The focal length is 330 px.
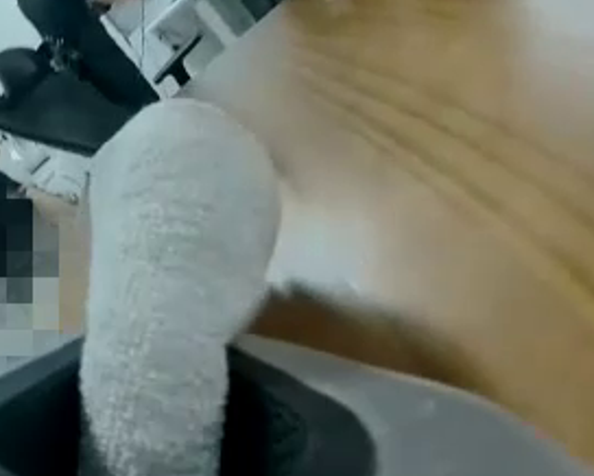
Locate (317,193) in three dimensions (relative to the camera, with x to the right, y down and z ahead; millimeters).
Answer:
(13, -26, 204)

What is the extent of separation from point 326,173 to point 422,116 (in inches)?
2.55

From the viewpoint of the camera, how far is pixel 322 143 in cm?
22.6

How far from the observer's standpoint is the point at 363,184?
0.190 meters

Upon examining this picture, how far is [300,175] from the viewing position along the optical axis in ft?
0.722

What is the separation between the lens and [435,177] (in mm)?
169

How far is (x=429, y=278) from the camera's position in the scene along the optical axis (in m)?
0.146

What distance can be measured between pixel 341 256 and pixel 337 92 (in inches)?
5.46

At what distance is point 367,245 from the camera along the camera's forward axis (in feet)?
0.555

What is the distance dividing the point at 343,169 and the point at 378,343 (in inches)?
4.06

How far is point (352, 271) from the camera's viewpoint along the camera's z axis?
0.543ft

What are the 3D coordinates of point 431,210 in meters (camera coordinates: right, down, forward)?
(0.062, -0.011, 0.162)

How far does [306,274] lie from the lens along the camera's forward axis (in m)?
0.177

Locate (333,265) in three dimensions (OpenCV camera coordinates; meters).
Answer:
(0.017, 0.013, 0.173)

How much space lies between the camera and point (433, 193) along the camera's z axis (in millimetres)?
166
